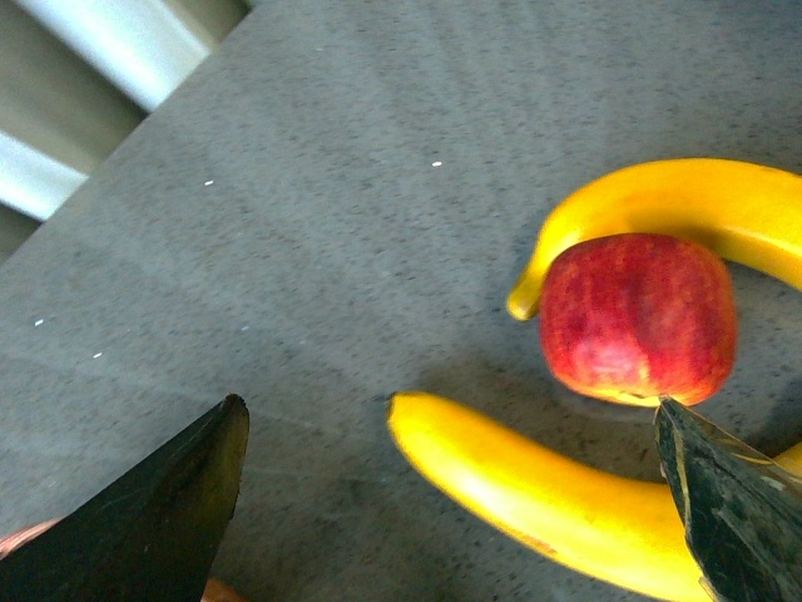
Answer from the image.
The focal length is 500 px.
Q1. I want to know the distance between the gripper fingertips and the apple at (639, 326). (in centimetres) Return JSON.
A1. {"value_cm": 9.8}

